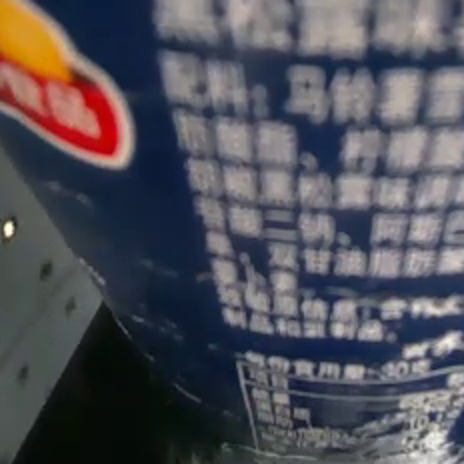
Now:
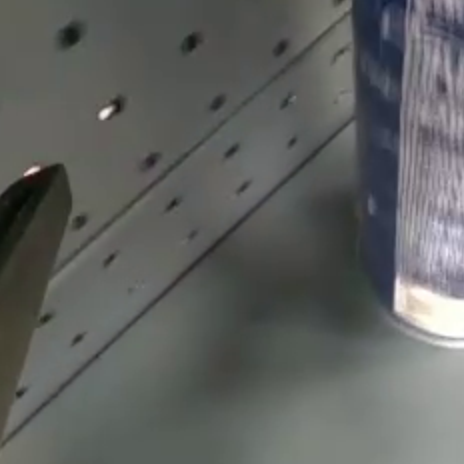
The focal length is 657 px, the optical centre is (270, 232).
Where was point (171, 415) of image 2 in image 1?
out of view
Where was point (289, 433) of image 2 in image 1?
out of view
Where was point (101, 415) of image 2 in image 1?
out of view
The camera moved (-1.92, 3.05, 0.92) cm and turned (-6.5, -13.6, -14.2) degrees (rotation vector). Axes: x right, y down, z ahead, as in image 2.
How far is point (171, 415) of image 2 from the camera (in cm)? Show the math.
In image 1: out of view, so can't triangulate
Estimated depth ≈ 21.4 cm
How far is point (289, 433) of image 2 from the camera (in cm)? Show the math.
In image 1: out of view, so can't triangulate
Estimated depth ≈ 20.9 cm
